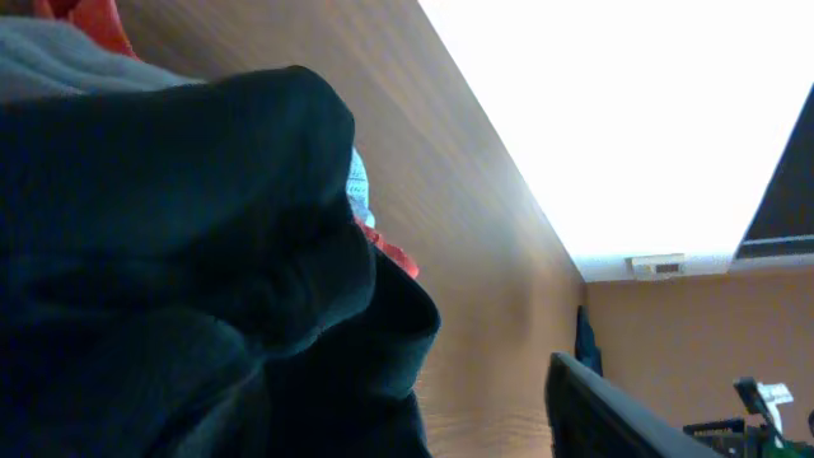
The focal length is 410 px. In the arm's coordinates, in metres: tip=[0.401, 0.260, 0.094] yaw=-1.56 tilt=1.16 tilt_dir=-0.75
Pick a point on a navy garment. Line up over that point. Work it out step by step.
Navy garment: at (136, 176)
Spot straight below the gripper: (148, 359)
Offset right in the image ≈ -0.054 m
Offset up in the image ≈ 0.035 m
Image right, in the arm's axes = (cos(yaw), sin(yaw)) = (cos(-1.56), sin(-1.56)) = (0.011, -1.000)
Image up, in the arm's axes = (-sin(yaw), cos(yaw)) = (1.000, 0.011)
Move = offset right · image right + offset up · image up = -0.054 · (0.011, -1.000) + 0.035 · (1.000, 0.011) = (0.034, 0.054) m
Goal = tip + move = (0.401, 0.260) + (0.034, 0.054) = (0.435, 0.314) m
Length of the move = √(0.034² + 0.054²) = 0.064 m
Already lined up (within 0.02 m)? 0.064 ≥ 0.02, so no
